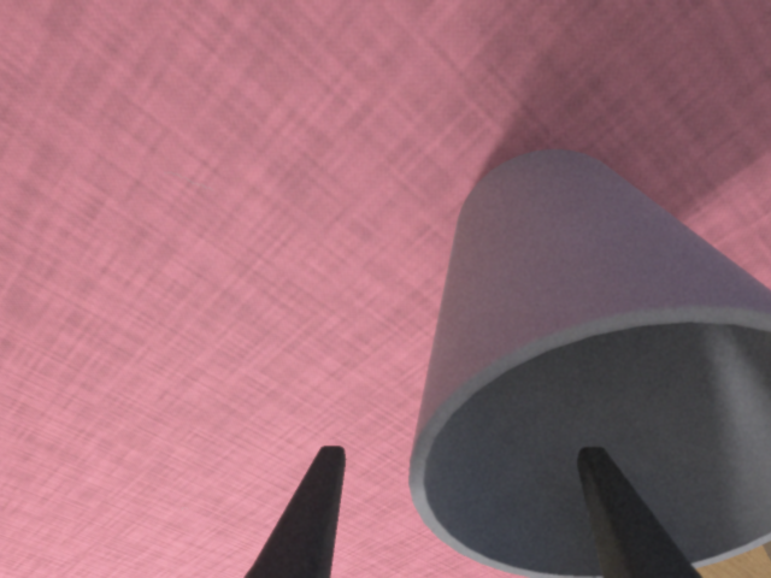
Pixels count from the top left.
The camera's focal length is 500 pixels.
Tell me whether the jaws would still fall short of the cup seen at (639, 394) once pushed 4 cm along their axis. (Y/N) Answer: N.
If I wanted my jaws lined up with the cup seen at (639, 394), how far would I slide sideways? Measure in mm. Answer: 55 mm to the right.
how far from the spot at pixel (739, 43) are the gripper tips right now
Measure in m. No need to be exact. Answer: ~0.14 m.
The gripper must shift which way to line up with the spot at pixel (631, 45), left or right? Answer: Right.
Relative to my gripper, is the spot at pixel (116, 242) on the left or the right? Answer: Left.
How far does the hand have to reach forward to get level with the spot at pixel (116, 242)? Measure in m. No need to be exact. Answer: ~0.07 m.
